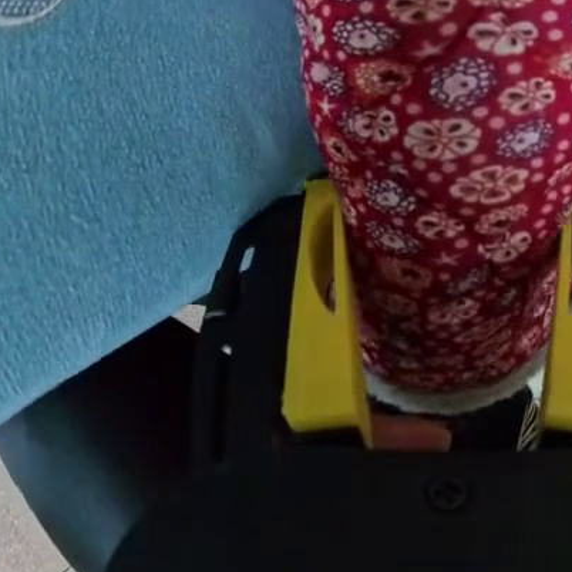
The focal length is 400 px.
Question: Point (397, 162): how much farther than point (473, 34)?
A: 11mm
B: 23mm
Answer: B

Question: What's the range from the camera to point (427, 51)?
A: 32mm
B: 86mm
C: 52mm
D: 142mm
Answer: C

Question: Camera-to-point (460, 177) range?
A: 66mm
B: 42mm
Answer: A

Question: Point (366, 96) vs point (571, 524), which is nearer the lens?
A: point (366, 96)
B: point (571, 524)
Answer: B

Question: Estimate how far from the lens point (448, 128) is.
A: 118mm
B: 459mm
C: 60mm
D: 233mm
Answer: C

